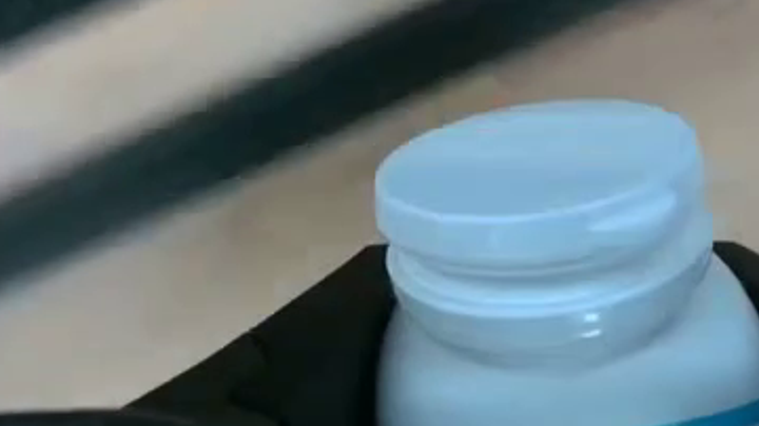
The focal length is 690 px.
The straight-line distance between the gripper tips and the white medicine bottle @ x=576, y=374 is 4 centimetres.
